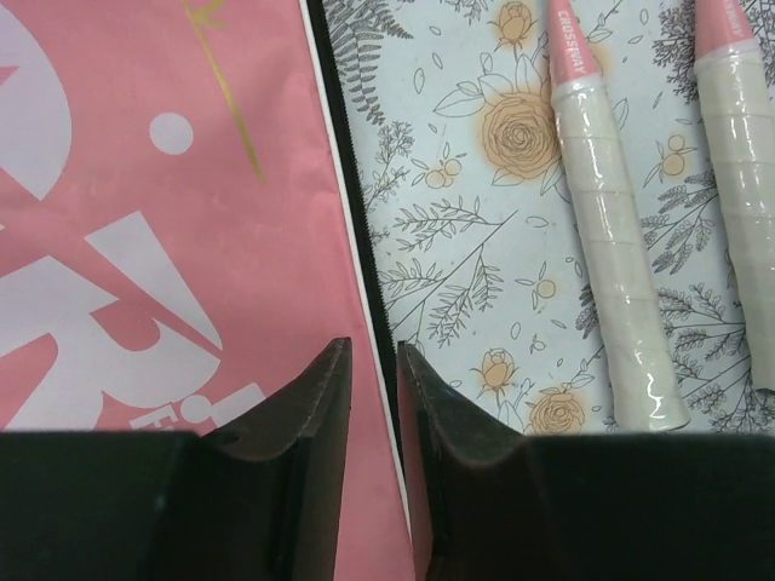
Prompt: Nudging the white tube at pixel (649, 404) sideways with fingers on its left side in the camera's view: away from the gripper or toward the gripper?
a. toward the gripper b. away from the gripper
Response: b

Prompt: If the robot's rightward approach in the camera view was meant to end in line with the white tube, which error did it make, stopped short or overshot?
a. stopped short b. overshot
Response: a

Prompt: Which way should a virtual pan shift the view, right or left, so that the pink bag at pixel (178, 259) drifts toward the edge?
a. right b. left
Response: a

